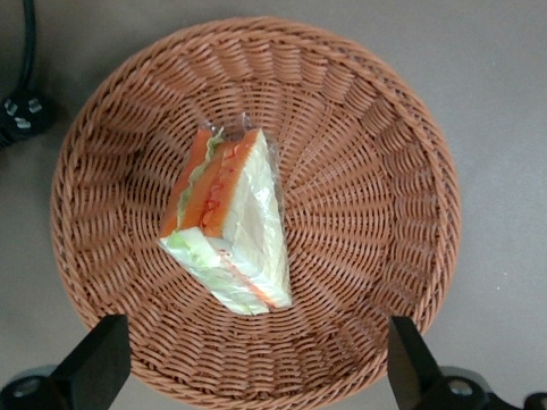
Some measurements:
(1) How much should the claw move across and up or down to aim at the basket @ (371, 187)? Answer in centimetres. No need to be exact.
Solution: right 7 centimeters and up 2 centimeters
(2) How far ahead along the tool axis is the basket from the TCP? Answer in centimetres. No need to be exact.
Solution: 19 centimeters
